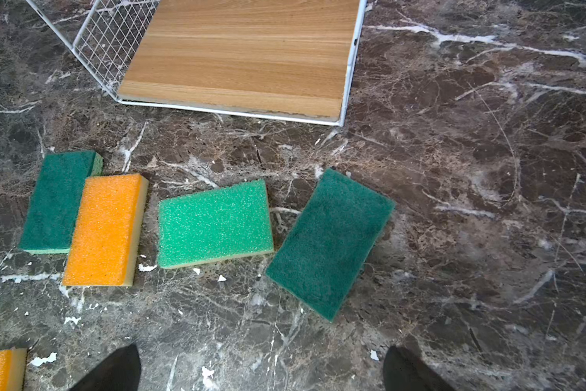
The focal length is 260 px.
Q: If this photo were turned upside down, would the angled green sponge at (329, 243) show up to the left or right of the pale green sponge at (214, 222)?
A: Left.
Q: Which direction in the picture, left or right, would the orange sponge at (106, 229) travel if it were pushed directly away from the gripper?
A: Left.
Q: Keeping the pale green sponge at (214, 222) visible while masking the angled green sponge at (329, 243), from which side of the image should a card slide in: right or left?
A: Right.
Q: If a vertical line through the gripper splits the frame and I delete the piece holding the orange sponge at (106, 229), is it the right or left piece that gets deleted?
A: Left.
